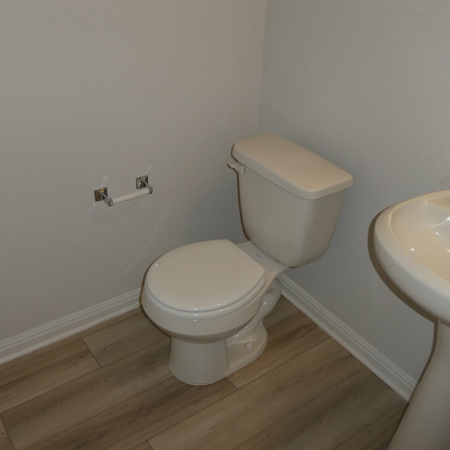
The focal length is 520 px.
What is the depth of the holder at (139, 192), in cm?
193.3
